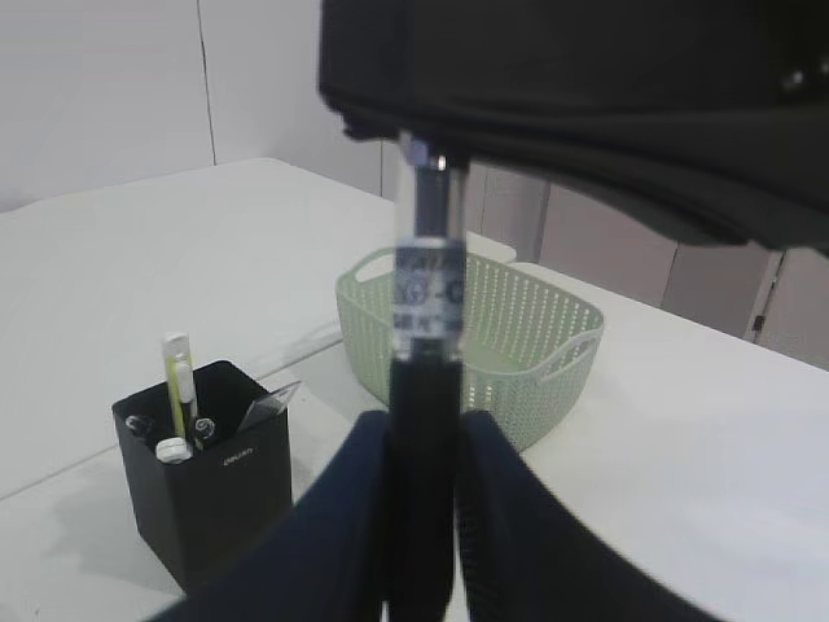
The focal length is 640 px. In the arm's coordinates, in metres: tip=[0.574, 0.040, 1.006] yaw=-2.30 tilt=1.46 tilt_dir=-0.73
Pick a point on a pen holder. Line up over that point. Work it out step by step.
Pen holder: pixel (202, 508)
Going straight down, the gripper lands at: (427, 457)
Gap right in the picture ≈ -0.107 m
Gap up in the picture ≈ 0.162 m, ignoring height (the point only appears below the landing spot because of the viewpoint)
Picture right, in the arm's axes = (cos(yaw), sin(yaw)) = (cos(-2.30), sin(-2.30)) = (-0.666, -0.746)
Picture up, in the arm's axes = (-sin(yaw), cos(yaw)) = (0.746, -0.666)
Move = gap right · picture right + gap up · picture up = -0.107 · (-0.666, -0.746) + 0.162 · (0.746, -0.666) = (0.192, -0.028) m
Target = tip + move = (0.574, 0.040) + (0.192, -0.028) = (0.766, 0.012) m
Distance to move = √(0.192² + (-0.028)²) = 0.194 m
Lined up already (within 0.02 m)? 0.194 ≥ 0.02, so no
